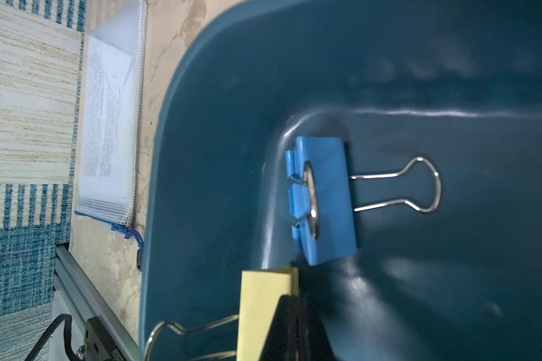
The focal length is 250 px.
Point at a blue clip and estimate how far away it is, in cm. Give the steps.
Pixel: (316, 163)
Opposite edges: (313, 137), (326, 260)
Size in pixels = √((326 − 313)² + (260 − 137)²) = 124 px
Real size ≈ 5.0 cm
Distance = focal length × real size / size in pixels = 250 × 5.0 / 124 = 10.1 cm
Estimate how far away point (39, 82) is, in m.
0.412
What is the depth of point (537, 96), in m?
0.080
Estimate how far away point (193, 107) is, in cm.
10.2
